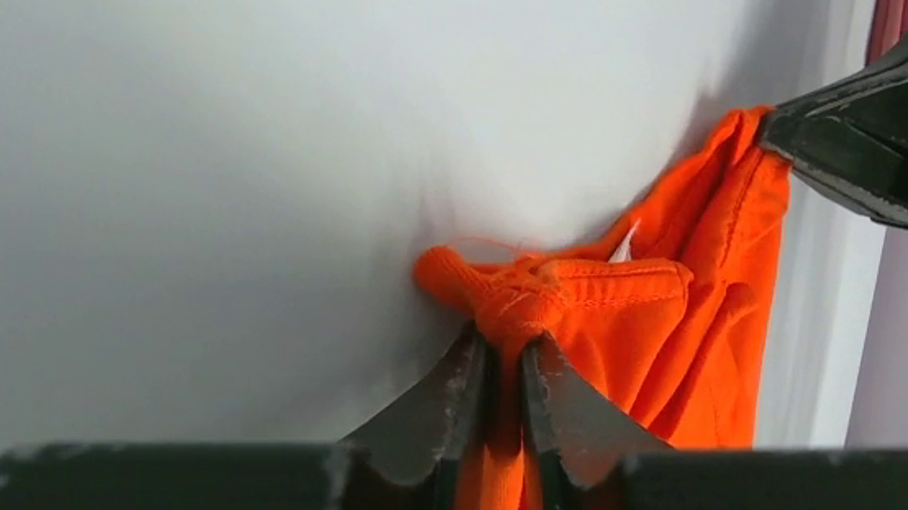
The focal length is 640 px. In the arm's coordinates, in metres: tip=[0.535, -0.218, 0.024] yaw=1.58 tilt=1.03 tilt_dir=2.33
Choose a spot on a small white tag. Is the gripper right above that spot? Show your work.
Small white tag: at (625, 246)
Going straight down, the gripper lands at: (485, 323)
Offset right in the image ~ 0.073 m
Offset up in the image ~ 0.003 m
Image right, in the arm's axes = (cos(yaw), sin(yaw)) = (cos(1.58), sin(1.58)) = (-0.009, 1.000)
Image up, in the arm's axes = (-sin(yaw), cos(yaw)) = (-1.000, -0.009)
Move = offset right * image right + offset up * image up = 0.073 * (-0.009, 1.000) + 0.003 * (-1.000, -0.009) = (-0.004, 0.073) m
Goal = tip + move = (0.535, -0.218) + (-0.004, 0.073) = (0.531, -0.145) m
Distance to move = sqrt((-0.004)**2 + 0.073**2) = 0.073 m
Lined up (within 0.02 m)? 0.073 >= 0.02, so no
